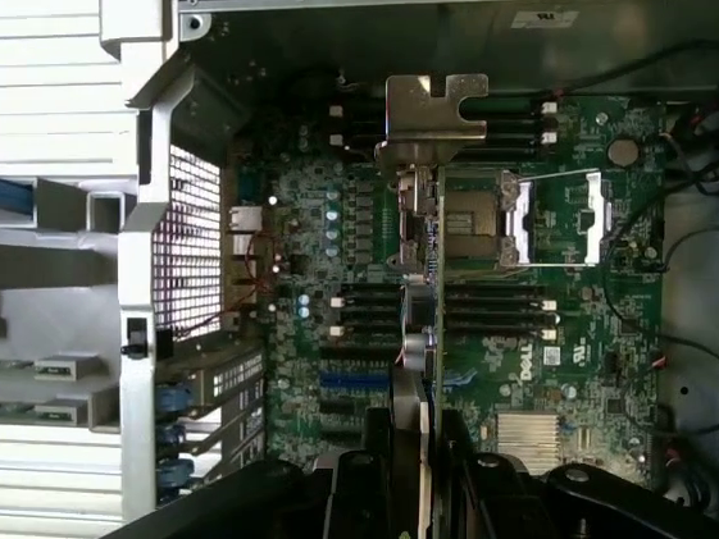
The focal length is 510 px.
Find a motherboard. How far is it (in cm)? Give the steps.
Pixel: (550, 386)
Endpoints: (234, 282), (660, 290)
Apparent span = √((660 - 234)² + (290 - 282)²) = 426 px
True span ≈ 30.1 cm
Distance from the camera = focal length × true span / apparent span = 510 × 30.1 / 426 = 36.0 cm
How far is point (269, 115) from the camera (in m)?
0.376
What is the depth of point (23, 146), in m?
0.421
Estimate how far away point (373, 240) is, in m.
0.369
